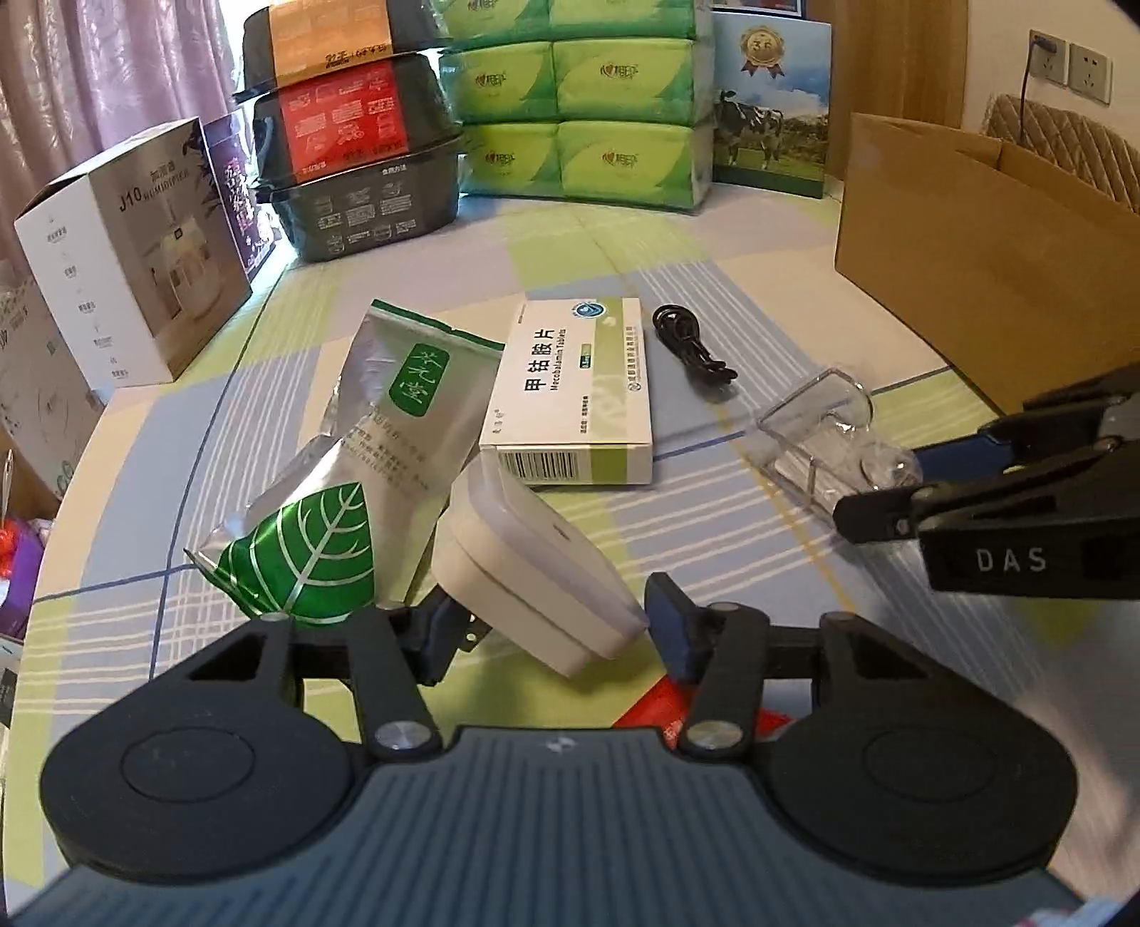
<question>The white-and-green carton located at [568, 416] width? In cm, please. Just the number.</question>
<answer>7.1</answer>
